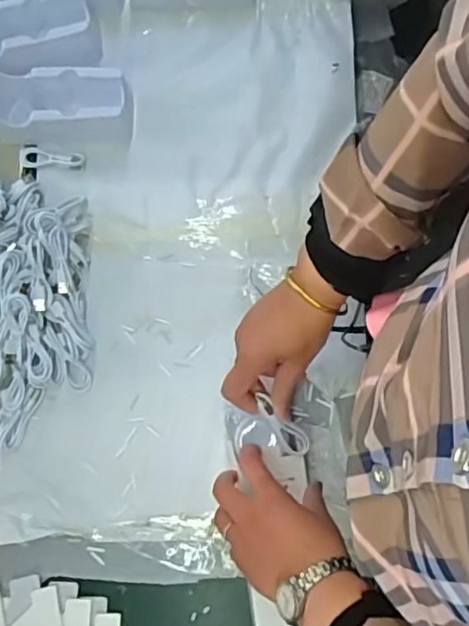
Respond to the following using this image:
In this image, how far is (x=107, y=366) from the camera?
0.66 metres

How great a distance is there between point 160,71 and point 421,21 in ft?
2.55

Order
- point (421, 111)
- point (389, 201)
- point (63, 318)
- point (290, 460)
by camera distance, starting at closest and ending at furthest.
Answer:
point (421, 111) < point (389, 201) < point (290, 460) < point (63, 318)

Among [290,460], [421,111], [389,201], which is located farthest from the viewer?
[290,460]

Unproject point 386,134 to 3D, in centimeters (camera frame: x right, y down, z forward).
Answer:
(10.5, -12.4, 40.1)

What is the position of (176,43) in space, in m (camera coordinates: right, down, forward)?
(-0.074, -0.345, 0.739)

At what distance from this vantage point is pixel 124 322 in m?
0.67

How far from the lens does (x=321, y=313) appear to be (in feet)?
1.64

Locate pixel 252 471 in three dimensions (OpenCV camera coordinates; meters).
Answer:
(0.016, 0.142, 0.530)

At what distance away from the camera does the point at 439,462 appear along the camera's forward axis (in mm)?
209

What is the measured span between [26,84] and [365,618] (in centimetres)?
65.0

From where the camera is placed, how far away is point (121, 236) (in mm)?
690

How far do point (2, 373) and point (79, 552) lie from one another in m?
0.20

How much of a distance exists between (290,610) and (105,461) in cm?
26.8

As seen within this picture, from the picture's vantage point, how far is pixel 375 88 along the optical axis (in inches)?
41.00

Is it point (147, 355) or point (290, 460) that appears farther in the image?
point (147, 355)

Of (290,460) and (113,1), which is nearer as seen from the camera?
(290,460)

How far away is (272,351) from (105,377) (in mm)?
232

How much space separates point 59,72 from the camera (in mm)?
676

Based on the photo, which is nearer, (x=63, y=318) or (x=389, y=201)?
(x=389, y=201)

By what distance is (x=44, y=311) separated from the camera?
0.65 meters

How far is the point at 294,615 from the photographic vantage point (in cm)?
45.5

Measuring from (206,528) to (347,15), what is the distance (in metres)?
0.65
